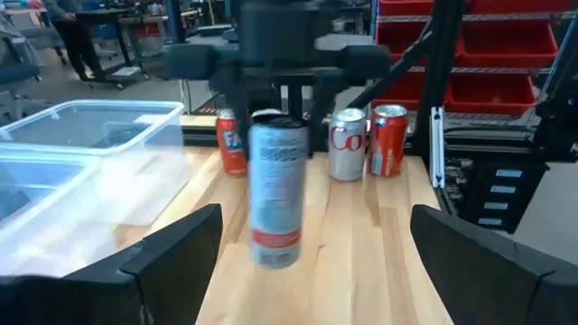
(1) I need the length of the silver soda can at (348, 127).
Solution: About 13 centimeters.
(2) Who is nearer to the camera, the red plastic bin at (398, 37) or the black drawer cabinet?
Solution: The black drawer cabinet.
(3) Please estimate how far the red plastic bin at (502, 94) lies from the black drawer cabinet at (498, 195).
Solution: About 205 centimeters.
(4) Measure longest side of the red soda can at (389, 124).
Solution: About 12 centimeters.
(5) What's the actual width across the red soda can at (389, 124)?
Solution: About 6 centimeters.
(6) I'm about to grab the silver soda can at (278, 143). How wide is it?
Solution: About 5 centimeters.
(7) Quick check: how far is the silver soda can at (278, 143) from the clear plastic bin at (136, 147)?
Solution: About 24 centimeters.
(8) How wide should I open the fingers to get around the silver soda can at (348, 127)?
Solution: About 6 centimeters.
